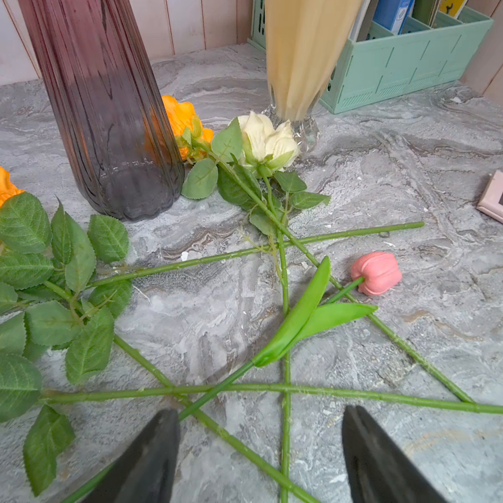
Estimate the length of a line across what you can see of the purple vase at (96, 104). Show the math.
Actual span ≈ 8.0 cm
Opposite edges: (54, 118), (157, 85)
Span in the image = √((157 − 54)² + (118 − 85)²) = 108 px
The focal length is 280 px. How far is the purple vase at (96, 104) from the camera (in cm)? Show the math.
Distance = focal length × actual span ÷ span in the image = 280 × 8.0 ÷ 108 = 20.7 cm
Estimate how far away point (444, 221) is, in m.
0.329
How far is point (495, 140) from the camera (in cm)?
43.5
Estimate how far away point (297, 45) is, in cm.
26.6
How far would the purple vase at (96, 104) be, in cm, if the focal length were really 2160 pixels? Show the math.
Distance = focal length × actual span ÷ span in the image = 2160 × 8.0 ÷ 108 = 160.0 cm
